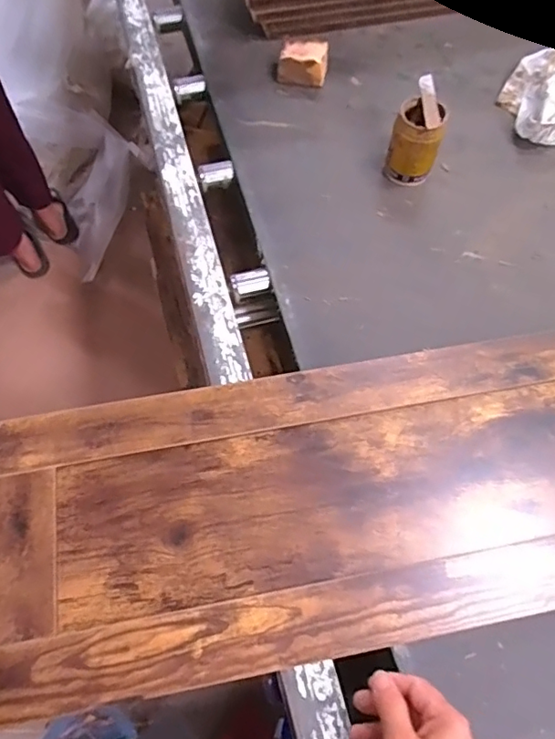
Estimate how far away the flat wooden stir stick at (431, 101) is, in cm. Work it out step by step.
Edge pixels: (424, 74), (434, 129)
Physical size ~ 6.9 cm
Size in the image = sqrt((434 - 424)**2 + (129 - 74)**2) = 56 px
Focal length ~ 520 px
Distance = focal length * physical size / size in the image = 520 * 6.9 / 56 = 64.1 cm
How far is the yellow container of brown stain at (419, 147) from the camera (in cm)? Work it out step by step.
Edge pixels: (420, 97), (398, 184)
Physical size ~ 11.7 cm
Size in the image = sqrt((420 - 398)**2 + (184 - 97)**2) = 90 px
Distance = focal length * physical size / size in the image = 520 * 11.7 / 90 = 67.6 cm
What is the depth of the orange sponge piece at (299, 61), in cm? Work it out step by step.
Edge pixels: (276, 65), (327, 65)
Physical size ~ 7.7 cm
Size in the image = 327 - 276 = 51 px
Distance = focal length * physical size / size in the image = 520 * 7.7 / 51 = 78.5 cm
